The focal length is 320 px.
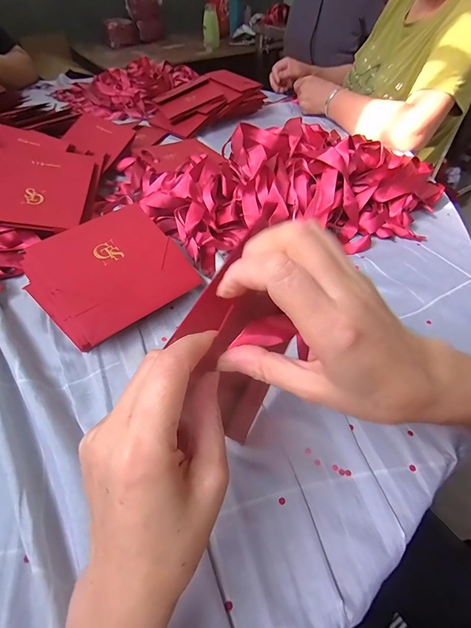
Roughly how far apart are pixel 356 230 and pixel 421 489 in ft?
1.101

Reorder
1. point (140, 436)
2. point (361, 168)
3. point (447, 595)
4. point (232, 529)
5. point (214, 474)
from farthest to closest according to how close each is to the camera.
point (361, 168), point (447, 595), point (232, 529), point (214, 474), point (140, 436)

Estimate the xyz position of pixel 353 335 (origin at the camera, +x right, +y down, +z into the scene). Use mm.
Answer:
(54, 10, 145)

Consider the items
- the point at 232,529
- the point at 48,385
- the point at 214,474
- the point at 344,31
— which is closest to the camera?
the point at 214,474

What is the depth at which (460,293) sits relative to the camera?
39.6 cm

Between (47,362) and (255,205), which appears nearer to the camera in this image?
(47,362)

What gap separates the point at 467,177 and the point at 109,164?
7.098 feet

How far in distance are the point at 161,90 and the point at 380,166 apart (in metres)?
0.623

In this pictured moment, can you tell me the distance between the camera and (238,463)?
269 millimetres

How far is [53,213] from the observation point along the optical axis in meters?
0.465

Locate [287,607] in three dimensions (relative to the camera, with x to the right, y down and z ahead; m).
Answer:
(0.035, 0.197, 0.212)

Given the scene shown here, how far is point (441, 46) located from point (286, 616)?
0.900 m

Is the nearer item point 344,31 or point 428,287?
point 428,287

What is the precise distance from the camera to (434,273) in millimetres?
425

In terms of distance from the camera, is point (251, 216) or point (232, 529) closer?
point (232, 529)

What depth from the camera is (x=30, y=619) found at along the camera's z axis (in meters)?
0.206

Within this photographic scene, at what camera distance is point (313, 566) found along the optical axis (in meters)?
0.226

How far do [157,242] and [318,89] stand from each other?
2.062 ft

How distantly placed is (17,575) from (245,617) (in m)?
0.161

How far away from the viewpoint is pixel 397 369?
156mm

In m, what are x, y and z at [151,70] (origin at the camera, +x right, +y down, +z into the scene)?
(-0.224, -0.650, 0.844)

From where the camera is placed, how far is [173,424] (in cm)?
13.7

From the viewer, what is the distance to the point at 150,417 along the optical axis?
13.3 centimetres
